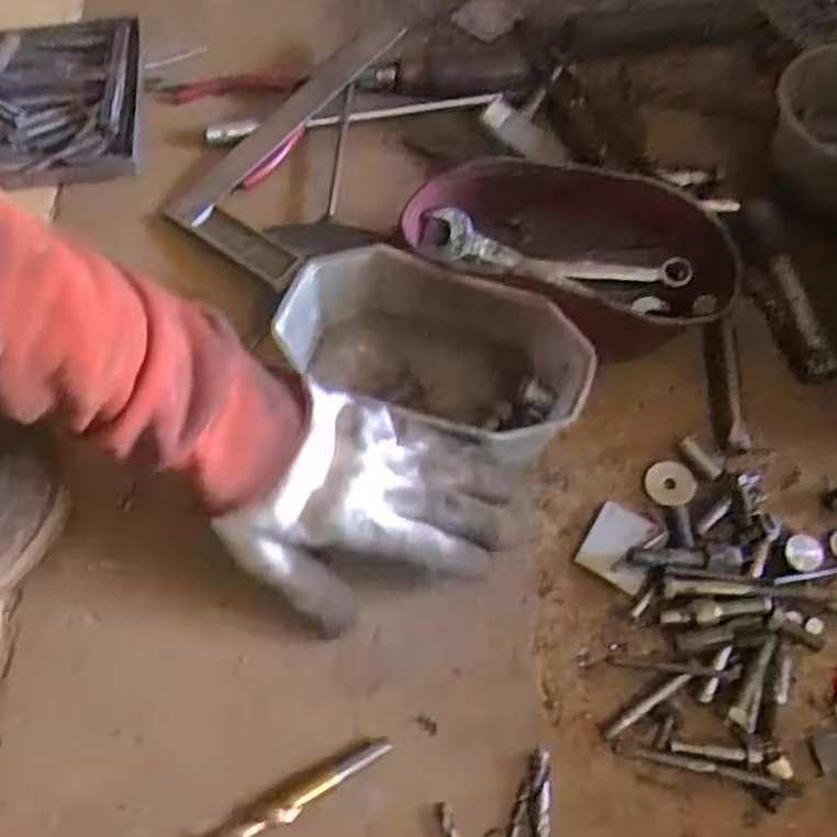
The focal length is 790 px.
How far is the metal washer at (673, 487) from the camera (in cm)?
50.1
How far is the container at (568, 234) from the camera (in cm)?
52.9
